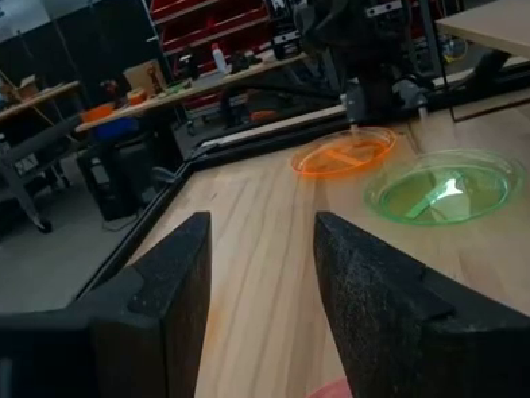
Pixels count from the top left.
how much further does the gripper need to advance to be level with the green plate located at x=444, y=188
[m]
0.345 metres
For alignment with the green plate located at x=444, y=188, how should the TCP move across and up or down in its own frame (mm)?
right: 224 millimetres; down: 138 millimetres
